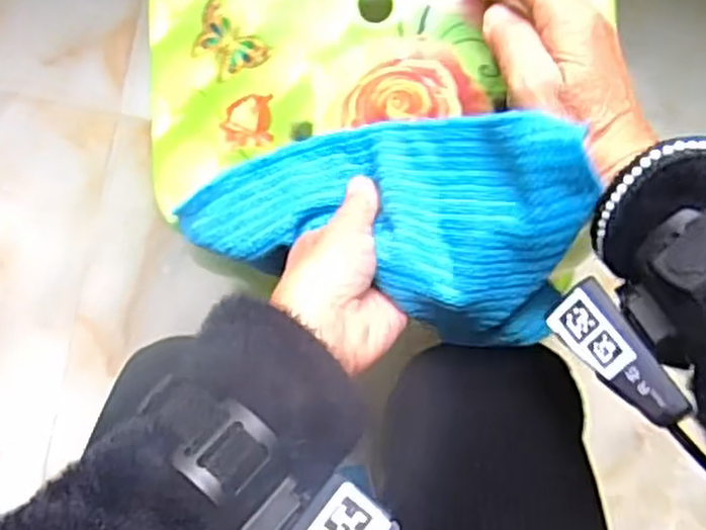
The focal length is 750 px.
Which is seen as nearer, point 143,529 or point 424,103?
point 143,529

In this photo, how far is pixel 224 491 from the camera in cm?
28.3

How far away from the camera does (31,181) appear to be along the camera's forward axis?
935 mm

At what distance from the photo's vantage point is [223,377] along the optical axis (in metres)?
0.307

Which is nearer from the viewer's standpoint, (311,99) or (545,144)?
(545,144)

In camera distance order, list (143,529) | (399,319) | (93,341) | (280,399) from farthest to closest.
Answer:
1. (93,341)
2. (399,319)
3. (280,399)
4. (143,529)

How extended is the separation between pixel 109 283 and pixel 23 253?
0.380 feet

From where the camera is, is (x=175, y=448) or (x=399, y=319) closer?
(x=175, y=448)

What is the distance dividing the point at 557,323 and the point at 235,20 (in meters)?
0.254

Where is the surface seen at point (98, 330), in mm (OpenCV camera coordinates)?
(-315, 81, 926)

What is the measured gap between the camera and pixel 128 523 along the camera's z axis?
26.1 centimetres

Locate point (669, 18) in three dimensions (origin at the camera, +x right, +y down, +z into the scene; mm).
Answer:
(405, -316, 961)

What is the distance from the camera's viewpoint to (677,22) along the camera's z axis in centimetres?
95.8

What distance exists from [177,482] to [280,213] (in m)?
0.184

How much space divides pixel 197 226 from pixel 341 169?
0.089 metres

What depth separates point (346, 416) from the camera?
0.313 m

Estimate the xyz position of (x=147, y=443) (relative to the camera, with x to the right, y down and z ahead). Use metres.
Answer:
(-0.078, 0.068, 0.284)

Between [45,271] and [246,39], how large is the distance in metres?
0.607

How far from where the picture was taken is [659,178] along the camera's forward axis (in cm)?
29.8

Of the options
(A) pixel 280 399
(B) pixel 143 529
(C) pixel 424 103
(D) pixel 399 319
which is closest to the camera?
(B) pixel 143 529

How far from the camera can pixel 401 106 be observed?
0.429m

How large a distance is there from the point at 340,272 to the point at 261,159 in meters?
0.108

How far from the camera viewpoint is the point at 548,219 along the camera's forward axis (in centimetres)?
33.1
